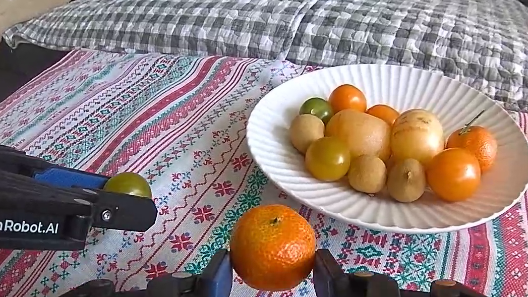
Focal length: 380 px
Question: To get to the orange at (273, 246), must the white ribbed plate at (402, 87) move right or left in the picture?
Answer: Left.

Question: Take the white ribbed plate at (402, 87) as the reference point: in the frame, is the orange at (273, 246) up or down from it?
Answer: Down.

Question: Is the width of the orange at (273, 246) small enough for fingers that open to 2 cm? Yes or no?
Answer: No.

